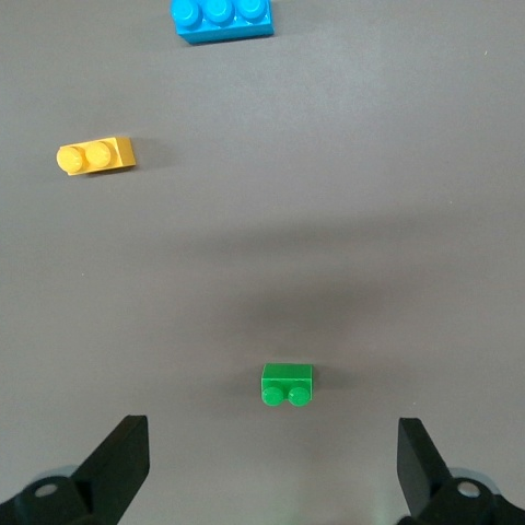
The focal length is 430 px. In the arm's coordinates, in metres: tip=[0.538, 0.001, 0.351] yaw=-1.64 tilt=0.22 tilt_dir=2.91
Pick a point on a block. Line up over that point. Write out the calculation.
Block: pixel (202, 21)
Spot straight below the gripper: (303, 228)
Offset right in the picture ≈ -0.092 m
Offset up in the picture ≈ 0.214 m
Picture right, in the arm's axes = (cos(yaw), sin(yaw)) = (cos(-1.64), sin(-1.64)) = (-0.069, -0.998)
Picture up, in the arm's axes = (-sin(yaw), cos(yaw)) = (0.998, -0.069)
Move = offset right * picture right + offset up * picture up = -0.092 * (-0.069, -0.998) + 0.214 * (0.998, -0.069) = (0.220, 0.077) m
Goal = tip + move = (0.538, 0.001) + (0.220, 0.077) = (0.758, 0.078) m
Distance to move = sqrt(0.220^2 + 0.077^2) = 0.233 m
Lined up already (within 0.02 m)? 0.233 >= 0.02, so no
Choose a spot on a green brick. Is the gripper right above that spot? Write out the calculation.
Green brick: pixel (284, 382)
Spot straight below the gripper: (303, 228)
Offset right in the picture ≈ -0.026 m
Offset up in the picture ≈ -0.181 m
Picture right, in the arm's axes = (cos(yaw), sin(yaw)) = (cos(-1.64), sin(-1.64)) = (-0.069, -0.998)
Picture up, in the arm's axes = (-sin(yaw), cos(yaw)) = (0.998, -0.069)
Move = offset right * picture right + offset up * picture up = -0.026 * (-0.069, -0.998) + (-0.181) * (0.998, -0.069) = (-0.179, 0.038) m
Goal = tip + move = (0.538, 0.001) + (-0.179, 0.038) = (0.359, 0.039) m
Distance to move = sqrt((-0.179)^2 + 0.038^2) = 0.183 m
Lined up (within 0.02 m)? 0.183 >= 0.02, so no
